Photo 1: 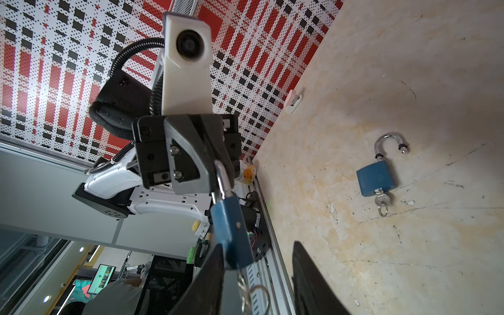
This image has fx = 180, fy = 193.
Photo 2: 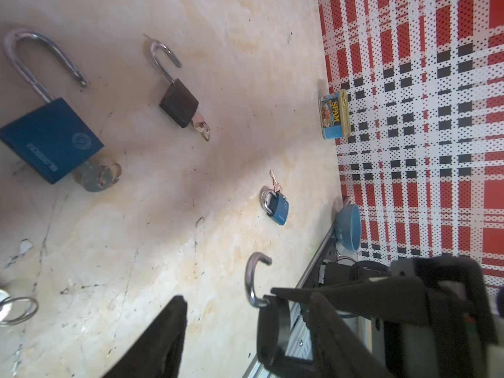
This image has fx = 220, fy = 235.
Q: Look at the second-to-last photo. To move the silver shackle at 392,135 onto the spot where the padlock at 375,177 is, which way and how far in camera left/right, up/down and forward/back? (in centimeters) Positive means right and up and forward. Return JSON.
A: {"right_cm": -3.6, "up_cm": -6.0, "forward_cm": -1.3}
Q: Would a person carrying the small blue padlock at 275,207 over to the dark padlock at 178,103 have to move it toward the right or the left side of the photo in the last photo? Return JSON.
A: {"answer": "left"}
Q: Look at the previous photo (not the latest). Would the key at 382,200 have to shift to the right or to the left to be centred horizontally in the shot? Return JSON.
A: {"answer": "left"}
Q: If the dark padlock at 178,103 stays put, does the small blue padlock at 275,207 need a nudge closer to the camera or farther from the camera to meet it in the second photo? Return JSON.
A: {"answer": "closer"}
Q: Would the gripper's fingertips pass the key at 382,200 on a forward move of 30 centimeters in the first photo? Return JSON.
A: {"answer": true}
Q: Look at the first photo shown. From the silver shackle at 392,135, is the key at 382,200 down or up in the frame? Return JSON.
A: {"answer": "down"}
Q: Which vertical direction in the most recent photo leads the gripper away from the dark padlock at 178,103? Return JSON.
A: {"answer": "down"}
